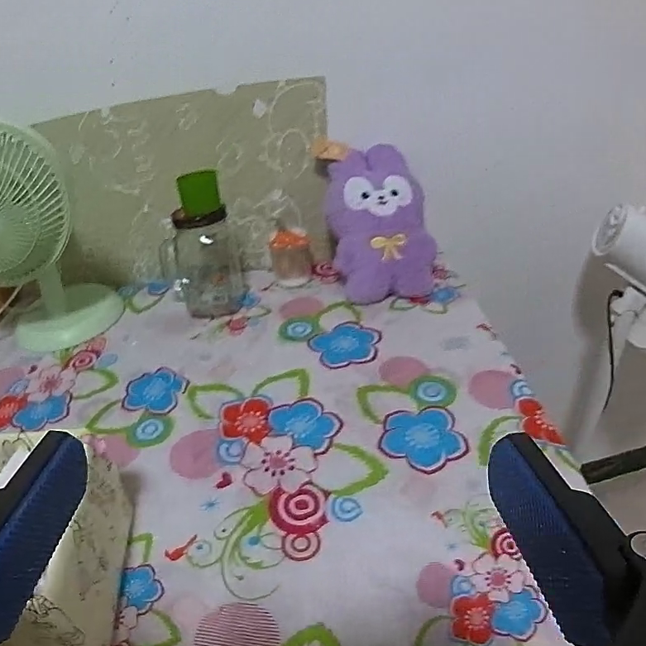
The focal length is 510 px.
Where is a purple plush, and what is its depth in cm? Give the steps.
Location: (375, 200)
Edges: (334, 232), (423, 216)
Size in the image = √((423 − 334)² + (232 − 216)²) = 90 px
True size ≈ 12.2 cm
Depth = focal length × true size ÷ size in the image = 510 × 12.2 ÷ 90 = 69.1 cm
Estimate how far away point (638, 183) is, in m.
0.732
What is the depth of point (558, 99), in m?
0.673
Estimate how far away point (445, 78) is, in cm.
66.7
